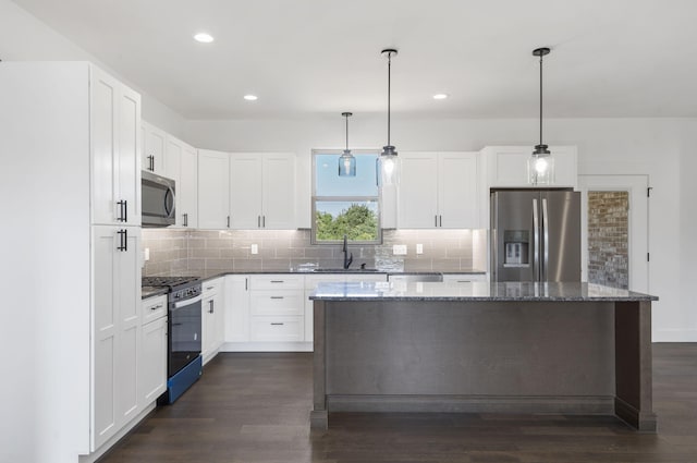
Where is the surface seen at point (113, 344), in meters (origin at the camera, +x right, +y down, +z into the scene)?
(-1.41, 0.68, 2.72)

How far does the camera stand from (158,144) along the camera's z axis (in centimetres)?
414

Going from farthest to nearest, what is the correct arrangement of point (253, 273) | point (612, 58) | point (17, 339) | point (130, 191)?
1. point (253, 273)
2. point (612, 58)
3. point (130, 191)
4. point (17, 339)

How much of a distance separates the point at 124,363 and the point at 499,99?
164 inches

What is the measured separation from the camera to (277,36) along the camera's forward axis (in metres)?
3.22

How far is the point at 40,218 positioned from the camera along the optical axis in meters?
2.48

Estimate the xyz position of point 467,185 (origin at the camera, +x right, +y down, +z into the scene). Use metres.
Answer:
(1.40, -0.54, 5.33)

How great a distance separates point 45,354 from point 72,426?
0.43m

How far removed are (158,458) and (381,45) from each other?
3124mm

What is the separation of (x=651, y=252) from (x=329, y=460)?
4866 mm

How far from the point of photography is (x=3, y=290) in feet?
8.06

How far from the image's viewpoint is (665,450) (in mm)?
2789

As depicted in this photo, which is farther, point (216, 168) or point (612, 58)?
point (216, 168)

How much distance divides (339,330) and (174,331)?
135 cm

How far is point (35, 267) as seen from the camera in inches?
97.4

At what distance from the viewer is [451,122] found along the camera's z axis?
18.3 ft

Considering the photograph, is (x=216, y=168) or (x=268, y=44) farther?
(x=216, y=168)

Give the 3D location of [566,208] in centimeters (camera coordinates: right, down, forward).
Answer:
(235, -25, 487)

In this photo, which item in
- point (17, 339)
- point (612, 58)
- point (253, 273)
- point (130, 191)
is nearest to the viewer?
point (17, 339)

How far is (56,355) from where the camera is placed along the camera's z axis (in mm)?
2480

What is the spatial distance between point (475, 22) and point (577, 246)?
290 centimetres

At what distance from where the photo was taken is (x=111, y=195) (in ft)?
8.88

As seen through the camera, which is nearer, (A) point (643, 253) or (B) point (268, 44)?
(B) point (268, 44)
